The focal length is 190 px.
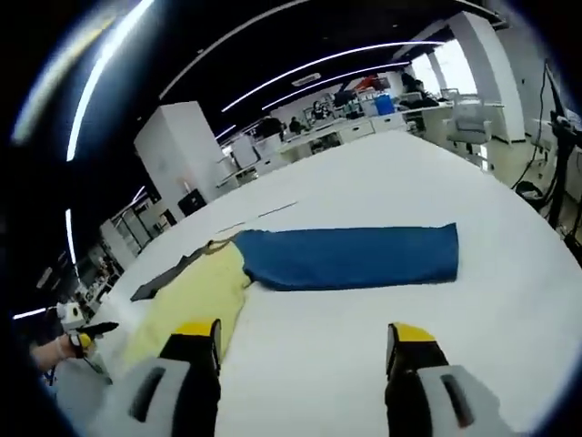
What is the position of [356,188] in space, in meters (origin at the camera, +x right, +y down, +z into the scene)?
(0.122, -0.100, 0.406)

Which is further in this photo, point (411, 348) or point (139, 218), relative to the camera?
point (139, 218)

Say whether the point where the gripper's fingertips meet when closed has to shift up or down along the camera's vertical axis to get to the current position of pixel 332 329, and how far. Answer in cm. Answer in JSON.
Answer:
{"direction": "down", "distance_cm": 3.8}

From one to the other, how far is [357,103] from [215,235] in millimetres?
5776

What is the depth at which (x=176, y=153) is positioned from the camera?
7.467 ft

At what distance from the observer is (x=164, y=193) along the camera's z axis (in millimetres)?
2681

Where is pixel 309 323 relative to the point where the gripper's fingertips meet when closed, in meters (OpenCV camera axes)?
(-0.003, 0.039, 0.060)

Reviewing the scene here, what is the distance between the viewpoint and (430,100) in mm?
1544

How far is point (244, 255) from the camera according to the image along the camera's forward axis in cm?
36.2

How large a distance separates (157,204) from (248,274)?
374.6cm

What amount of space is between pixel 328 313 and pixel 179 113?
11.741 feet

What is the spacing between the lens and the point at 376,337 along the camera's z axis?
144 millimetres

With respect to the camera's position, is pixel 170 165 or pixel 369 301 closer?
pixel 369 301

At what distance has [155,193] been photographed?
107.40 inches

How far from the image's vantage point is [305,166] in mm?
836

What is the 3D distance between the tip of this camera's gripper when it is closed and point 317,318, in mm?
71

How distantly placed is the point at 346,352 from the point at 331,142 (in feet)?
16.485

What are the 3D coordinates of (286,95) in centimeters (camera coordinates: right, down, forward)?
(-49.1, -455.3, 508.0)

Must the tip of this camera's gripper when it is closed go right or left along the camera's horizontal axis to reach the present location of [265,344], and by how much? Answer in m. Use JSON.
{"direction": "left", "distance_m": 0.052}

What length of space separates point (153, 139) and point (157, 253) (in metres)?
2.674

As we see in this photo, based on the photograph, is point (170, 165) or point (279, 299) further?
point (170, 165)

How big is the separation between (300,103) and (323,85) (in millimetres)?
1045

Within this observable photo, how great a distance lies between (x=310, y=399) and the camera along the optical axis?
11.7 centimetres

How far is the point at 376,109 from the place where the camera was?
1.994m

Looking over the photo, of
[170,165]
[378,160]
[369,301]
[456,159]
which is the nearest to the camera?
[369,301]

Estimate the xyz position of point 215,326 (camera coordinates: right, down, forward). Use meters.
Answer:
(-0.049, 0.052, 0.091)

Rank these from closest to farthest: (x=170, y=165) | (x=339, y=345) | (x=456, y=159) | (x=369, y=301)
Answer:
(x=339, y=345)
(x=369, y=301)
(x=456, y=159)
(x=170, y=165)
